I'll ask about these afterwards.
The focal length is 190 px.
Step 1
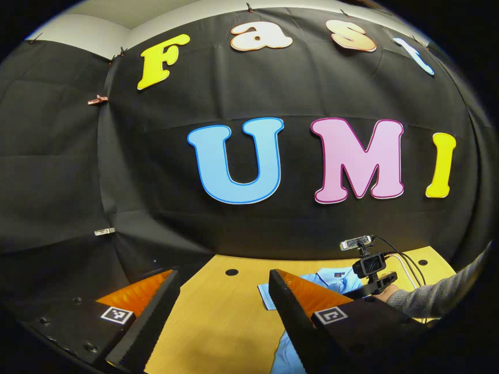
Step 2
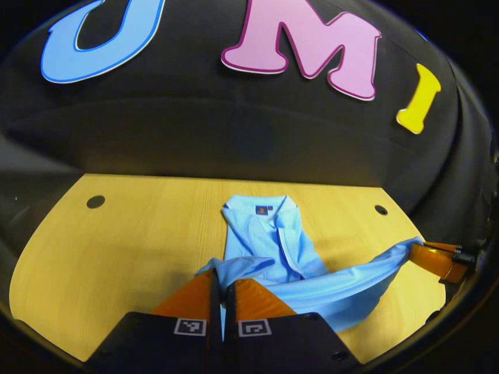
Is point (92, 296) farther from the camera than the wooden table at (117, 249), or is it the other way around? the wooden table at (117, 249)
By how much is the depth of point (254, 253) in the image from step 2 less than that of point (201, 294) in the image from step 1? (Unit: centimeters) 22.3 cm
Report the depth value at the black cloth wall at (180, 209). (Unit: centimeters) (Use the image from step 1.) 69.9 cm
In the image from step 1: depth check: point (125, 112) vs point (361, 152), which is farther point (125, 112)
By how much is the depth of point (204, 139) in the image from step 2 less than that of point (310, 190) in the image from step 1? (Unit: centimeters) 21.7 cm
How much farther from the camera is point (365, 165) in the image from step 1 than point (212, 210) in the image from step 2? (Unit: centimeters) 12.2 cm
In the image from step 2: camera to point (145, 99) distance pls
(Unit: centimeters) 26.3 cm
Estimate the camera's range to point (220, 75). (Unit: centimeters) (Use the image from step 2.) 26.1 cm
